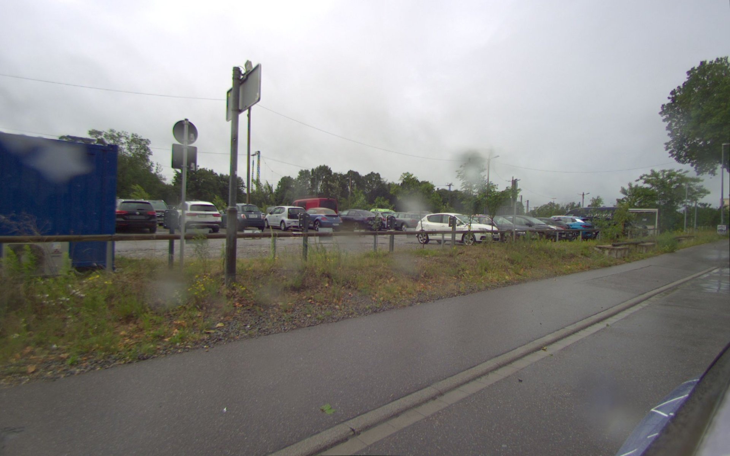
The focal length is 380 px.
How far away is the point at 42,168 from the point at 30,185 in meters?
0.33

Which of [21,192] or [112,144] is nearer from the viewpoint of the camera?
[21,192]

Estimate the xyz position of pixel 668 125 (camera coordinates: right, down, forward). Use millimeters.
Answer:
(46160, -14075, 56456)

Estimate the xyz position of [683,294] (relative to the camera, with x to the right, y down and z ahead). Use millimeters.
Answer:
(6903, 1454, 8057)

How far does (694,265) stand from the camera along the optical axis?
44.3 feet

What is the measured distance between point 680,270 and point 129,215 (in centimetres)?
2055

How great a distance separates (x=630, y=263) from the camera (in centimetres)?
1318

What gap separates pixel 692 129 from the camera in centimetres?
5207

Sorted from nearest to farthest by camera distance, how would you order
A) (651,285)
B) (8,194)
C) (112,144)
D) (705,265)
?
1. (8,194)
2. (112,144)
3. (651,285)
4. (705,265)

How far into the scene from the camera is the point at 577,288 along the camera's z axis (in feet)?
26.5

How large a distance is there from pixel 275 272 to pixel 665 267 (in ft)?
43.4

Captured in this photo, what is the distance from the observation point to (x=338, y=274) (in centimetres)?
699

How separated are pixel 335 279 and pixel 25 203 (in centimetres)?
530

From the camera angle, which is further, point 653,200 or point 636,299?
point 653,200

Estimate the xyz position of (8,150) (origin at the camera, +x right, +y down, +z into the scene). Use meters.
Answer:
(-5.71, -1.14, 6.13)

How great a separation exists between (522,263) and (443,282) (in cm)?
358

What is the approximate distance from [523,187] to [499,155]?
33436mm

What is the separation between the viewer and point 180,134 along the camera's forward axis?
6.59 meters

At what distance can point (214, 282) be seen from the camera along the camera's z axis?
5689 millimetres

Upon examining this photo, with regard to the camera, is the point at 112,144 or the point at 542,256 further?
the point at 542,256

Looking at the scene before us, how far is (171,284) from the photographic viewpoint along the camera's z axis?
5.35m

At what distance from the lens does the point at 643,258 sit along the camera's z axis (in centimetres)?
1464

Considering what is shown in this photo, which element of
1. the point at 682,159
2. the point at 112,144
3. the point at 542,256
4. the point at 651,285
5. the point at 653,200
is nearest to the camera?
the point at 112,144
